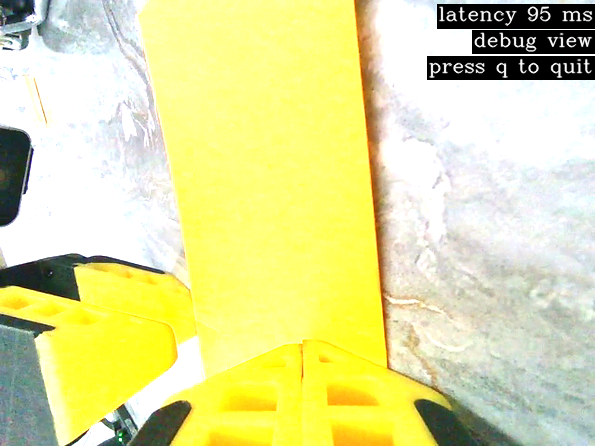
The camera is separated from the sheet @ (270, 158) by 0.09 metres.
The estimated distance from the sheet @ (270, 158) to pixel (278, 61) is 0.02 metres.
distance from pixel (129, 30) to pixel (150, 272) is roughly 0.11 metres
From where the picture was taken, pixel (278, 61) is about 0.08 metres away.
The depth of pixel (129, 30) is 0.15 metres.
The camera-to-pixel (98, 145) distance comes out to 0.25 metres.
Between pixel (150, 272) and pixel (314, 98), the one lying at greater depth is pixel (150, 272).
